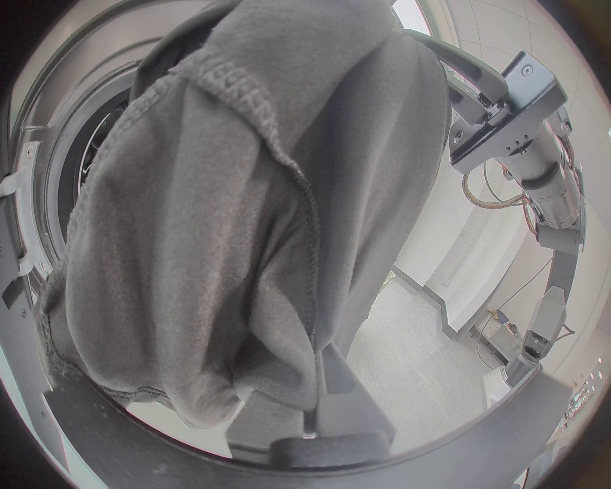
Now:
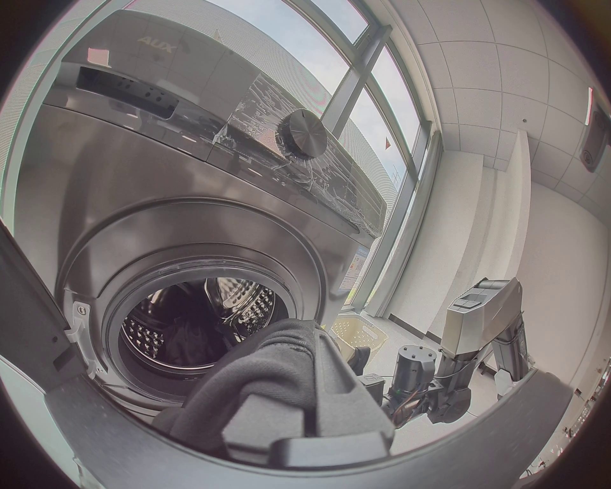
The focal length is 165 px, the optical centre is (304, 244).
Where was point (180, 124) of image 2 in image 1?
out of view
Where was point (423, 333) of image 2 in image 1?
[421, 286]
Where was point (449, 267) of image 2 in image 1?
[455, 223]
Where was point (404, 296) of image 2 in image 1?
[406, 246]
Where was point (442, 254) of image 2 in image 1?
[449, 208]
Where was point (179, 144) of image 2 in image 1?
out of view
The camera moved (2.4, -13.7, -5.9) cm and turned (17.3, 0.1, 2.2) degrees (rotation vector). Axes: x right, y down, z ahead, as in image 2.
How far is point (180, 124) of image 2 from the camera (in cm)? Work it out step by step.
Match in image 1: out of view, so can't triangulate
Depth by eye ≈ 10.2 cm
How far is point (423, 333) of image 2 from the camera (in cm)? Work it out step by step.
Match in image 1: (421, 286)
Lens distortion: too large to triangulate
Depth by eye ≈ 176.5 cm
